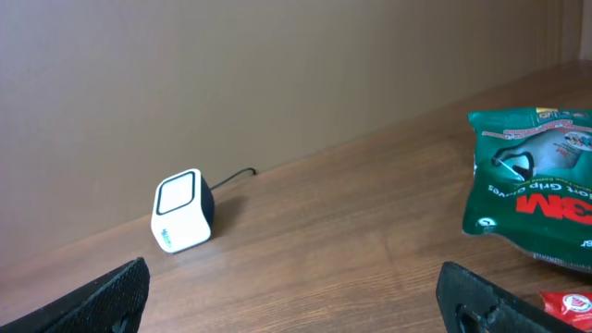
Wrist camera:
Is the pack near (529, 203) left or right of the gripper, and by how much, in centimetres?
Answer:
21.9 cm to the right.
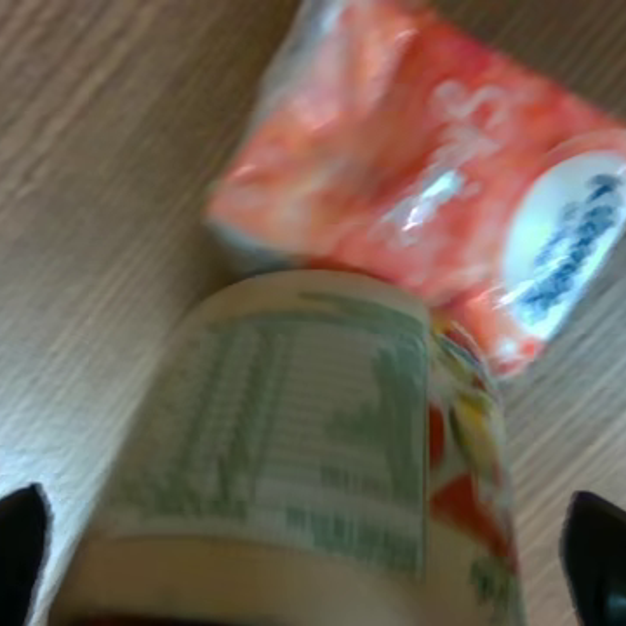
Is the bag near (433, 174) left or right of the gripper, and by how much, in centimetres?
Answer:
2.4 cm to the right.
